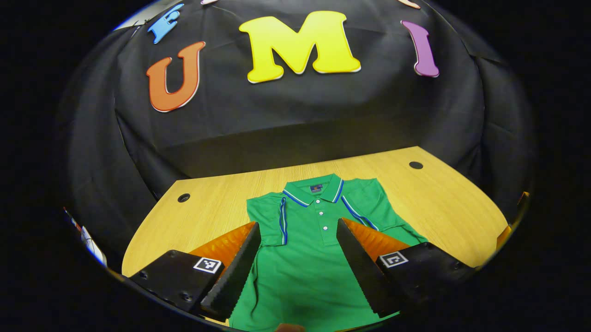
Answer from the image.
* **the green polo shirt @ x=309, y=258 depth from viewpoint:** 22 cm.
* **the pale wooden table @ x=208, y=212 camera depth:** 38 cm.
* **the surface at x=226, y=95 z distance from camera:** 35 cm.
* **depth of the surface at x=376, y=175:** 45 cm.
